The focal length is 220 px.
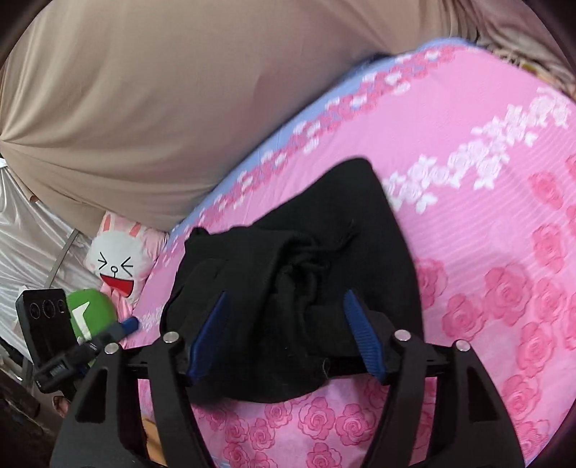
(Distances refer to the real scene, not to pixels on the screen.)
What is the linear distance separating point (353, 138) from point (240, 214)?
0.252 meters

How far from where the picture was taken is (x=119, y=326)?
147mm

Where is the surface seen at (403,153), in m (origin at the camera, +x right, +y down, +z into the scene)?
(0.127, -0.089, 0.204)

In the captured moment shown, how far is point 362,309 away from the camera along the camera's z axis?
8.9 cm

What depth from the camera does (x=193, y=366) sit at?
6.2 centimetres

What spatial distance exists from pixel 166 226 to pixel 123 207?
0.721 ft

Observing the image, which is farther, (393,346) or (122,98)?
(122,98)

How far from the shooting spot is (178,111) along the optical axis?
409mm

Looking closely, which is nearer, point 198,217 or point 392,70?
point 392,70

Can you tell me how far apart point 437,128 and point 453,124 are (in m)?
0.021

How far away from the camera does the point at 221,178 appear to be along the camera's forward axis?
661mm

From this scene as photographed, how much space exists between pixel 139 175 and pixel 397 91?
0.712m

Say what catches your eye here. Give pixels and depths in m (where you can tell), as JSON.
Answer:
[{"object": "pink bed", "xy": [504, 180]}, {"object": "green plush", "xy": [92, 313]}, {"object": "rabbit pillow", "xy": [115, 268], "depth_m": 0.753}]

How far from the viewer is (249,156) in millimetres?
587

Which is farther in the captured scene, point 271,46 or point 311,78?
point 311,78

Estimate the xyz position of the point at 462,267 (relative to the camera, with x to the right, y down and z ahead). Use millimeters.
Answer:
(118, 21, 113)

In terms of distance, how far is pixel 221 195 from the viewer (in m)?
0.600

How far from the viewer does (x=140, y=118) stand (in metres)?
0.393
